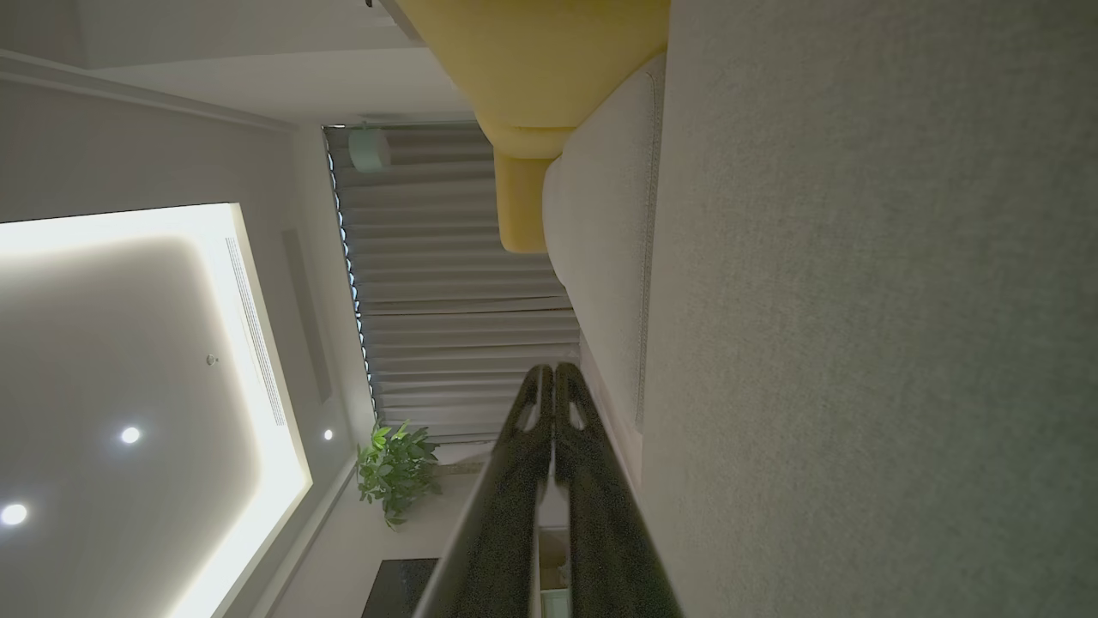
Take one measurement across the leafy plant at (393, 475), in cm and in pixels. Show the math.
True span ~ 58.4 cm
Edges: (358, 480), (433, 471)
Apparent span = sqrt((433 - 358)**2 + (480 - 471)**2) = 76 px
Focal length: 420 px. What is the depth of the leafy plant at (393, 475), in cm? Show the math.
Distance from the camera = focal length * true span / apparent span = 420 * 58.4 / 76 = 322.7 cm
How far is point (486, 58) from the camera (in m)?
0.654
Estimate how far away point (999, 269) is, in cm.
10.2
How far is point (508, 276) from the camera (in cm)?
375.4
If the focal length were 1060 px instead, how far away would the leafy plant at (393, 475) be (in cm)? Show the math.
Distance from the camera = focal length * true span / apparent span = 1060 * 58.4 / 76 = 814.5 cm
